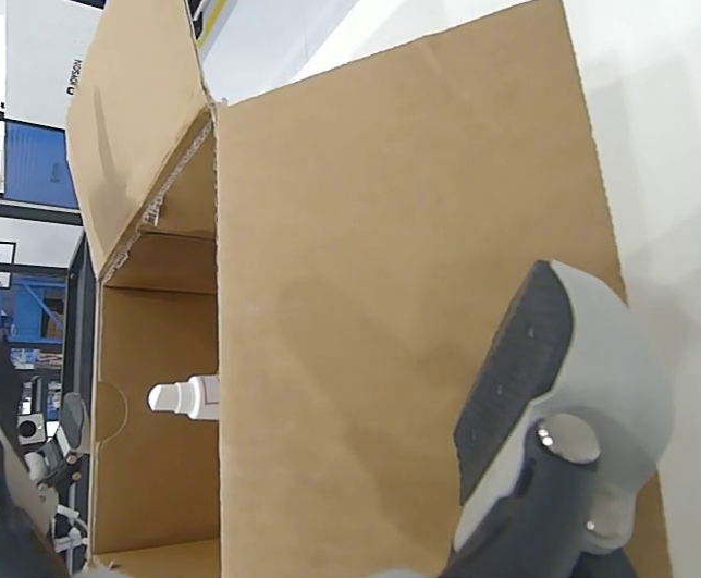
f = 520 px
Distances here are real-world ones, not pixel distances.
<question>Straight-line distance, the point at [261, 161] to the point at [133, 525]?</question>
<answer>Measured in 3D, the distance from the point at [261, 161] to the point at [133, 525] is 36.2 cm.</answer>
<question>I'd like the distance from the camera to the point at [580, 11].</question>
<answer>From the viewpoint of this photo, the point at [580, 11] is 24.8 cm away.</answer>
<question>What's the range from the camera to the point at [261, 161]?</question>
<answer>The distance from the camera to the point at [261, 161] is 17.3 cm.</answer>
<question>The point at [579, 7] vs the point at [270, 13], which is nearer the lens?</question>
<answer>In the depth comparison of the point at [579, 7] and the point at [270, 13], the closer one is the point at [579, 7].</answer>
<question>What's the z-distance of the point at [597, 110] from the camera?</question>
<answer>The depth of the point at [597, 110] is 24.2 cm.</answer>
